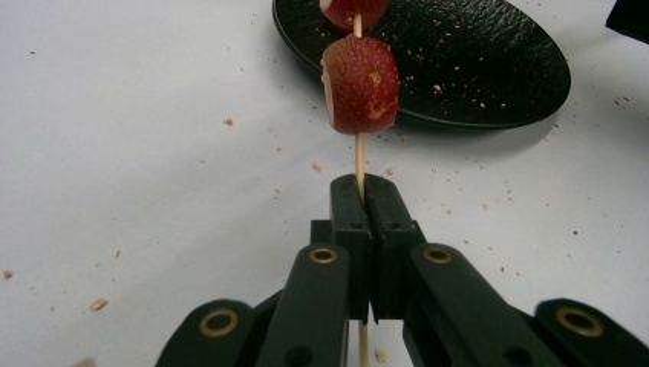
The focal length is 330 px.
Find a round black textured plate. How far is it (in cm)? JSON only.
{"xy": [482, 66], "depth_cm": 23.6}
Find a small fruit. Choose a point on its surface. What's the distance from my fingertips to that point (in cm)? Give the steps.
Where the fingertips would meet: at (353, 205), depth ~ 11.4 cm
Small fruit: at (358, 64), depth ~ 9.2 cm
Ahead = object depth - fingertip depth = 9.2 - 11.4 = -2.2 cm
Right of the fingertips ~ 0.0 cm
Down from the fingertips ~ -4.0 cm
Straight-line distance = sqrt(ahead**2 + right**2 + down**2) = sqrt((-2.2)**2 + 0.0**2 + (-4.0)**2) = 4.6 cm
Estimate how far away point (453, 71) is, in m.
0.227
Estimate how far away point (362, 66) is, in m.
0.092
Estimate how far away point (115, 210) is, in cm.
13.9
